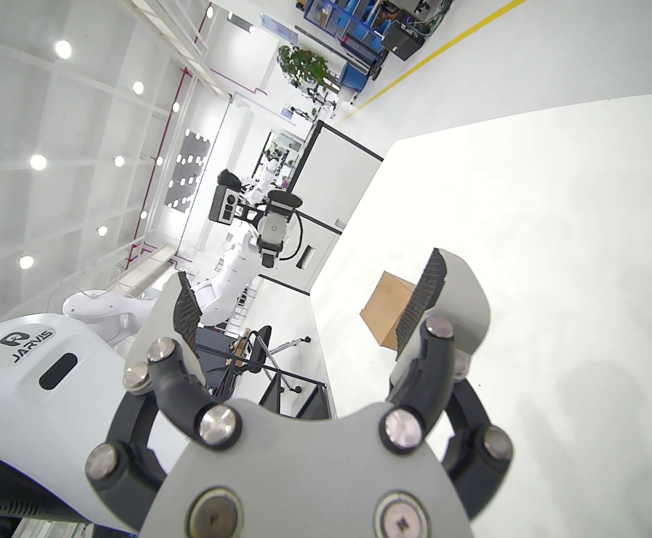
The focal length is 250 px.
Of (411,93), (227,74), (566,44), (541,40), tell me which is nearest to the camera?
(566,44)

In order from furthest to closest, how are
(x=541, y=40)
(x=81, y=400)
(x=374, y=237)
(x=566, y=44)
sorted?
(x=541, y=40) → (x=566, y=44) → (x=374, y=237) → (x=81, y=400)

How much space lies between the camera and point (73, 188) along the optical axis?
3.647 m

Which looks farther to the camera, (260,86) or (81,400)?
(260,86)

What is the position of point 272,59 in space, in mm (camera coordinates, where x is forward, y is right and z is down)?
(4832, -942, -4028)

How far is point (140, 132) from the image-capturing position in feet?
14.587

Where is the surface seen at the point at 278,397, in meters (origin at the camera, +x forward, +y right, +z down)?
(1.477, -0.245, 0.864)

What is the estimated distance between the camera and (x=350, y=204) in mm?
1056

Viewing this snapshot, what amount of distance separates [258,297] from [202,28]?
213.36 inches

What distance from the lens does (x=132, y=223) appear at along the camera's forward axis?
17.176ft

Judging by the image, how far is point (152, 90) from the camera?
13.968 ft

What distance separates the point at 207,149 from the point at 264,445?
624.6 cm

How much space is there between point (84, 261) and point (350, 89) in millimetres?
5749

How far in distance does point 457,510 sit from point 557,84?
5.286ft

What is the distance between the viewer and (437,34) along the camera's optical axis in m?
2.304

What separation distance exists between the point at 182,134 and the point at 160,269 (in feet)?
9.890

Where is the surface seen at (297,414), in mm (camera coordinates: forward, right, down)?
(1912, -168, 1258)

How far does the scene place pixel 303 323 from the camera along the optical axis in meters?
2.684

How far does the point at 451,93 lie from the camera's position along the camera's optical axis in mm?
1724

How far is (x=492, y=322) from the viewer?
270 millimetres

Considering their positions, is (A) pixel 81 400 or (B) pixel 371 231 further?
(B) pixel 371 231

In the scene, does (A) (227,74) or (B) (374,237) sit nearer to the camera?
(B) (374,237)

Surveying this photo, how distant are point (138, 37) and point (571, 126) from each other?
18.331ft
